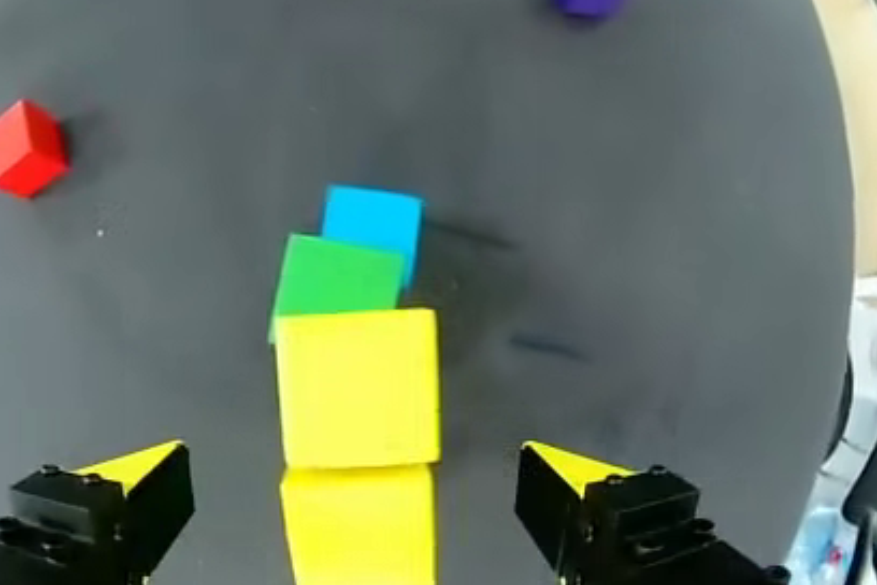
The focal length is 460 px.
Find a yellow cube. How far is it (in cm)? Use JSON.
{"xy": [360, 525], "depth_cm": 8.2}
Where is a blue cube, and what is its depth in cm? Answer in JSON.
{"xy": [364, 218], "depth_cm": 14.6}
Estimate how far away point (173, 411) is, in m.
0.170
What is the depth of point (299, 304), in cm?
11.6
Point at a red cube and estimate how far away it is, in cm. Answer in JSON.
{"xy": [24, 145], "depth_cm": 14.4}
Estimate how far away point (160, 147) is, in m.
0.175
